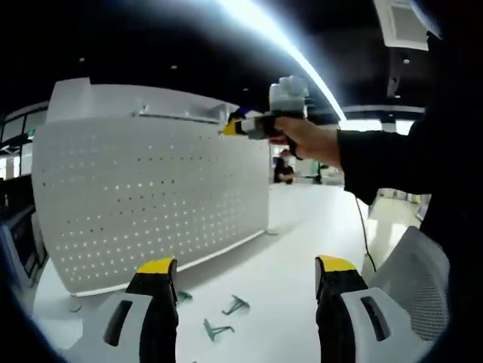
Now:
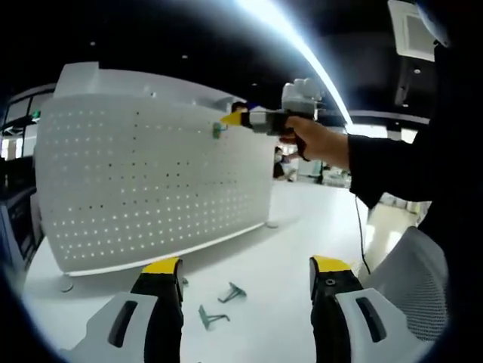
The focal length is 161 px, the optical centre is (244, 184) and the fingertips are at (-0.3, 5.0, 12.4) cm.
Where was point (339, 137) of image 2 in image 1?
[330, 134]
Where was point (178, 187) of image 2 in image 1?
[175, 205]
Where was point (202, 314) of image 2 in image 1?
[207, 327]
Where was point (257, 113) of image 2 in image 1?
[248, 120]
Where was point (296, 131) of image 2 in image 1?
[286, 132]
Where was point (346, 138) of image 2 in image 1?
[335, 134]
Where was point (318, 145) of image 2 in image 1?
[310, 144]
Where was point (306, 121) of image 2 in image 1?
[295, 121]
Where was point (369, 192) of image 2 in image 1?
[365, 189]
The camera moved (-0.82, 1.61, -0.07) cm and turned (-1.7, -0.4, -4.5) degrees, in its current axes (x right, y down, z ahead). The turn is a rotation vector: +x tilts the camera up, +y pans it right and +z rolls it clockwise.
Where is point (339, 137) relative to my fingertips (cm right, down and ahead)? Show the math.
Match in image 1: (330, 134)
Lens distortion: too large to triangulate
Estimated depth ≈ 22.5 cm
Right of the camera ≈ 15.8 cm
Down from the camera ≈ -7.9 cm
Offset = (right, down, depth) - fingertips = (15.8, -7.9, 22.5) - (-0.3, 5.0, 12.4) = (16.1, -12.9, 10.1) cm
Between the fingers? no
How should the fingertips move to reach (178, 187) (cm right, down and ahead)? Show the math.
Match in image 1: (175, 205)
Lens distortion: small
Without the rotation = (175, 205) rotated by (1.7, 0.4, 4.5) degrees = (175, 195)
Shift in y = 195 - 187 = 8 px, too small to triangulate
Estimated depth ≈ 34.5 cm
Right of the camera ≈ -14.9 cm
Down from the camera ≈ 0.7 cm
Offset = (right, down, depth) - fingertips = (-14.9, 0.7, 34.5) - (-0.3, 5.0, 12.4) = (-14.6, -4.3, 22.1) cm
Between the fingers? no
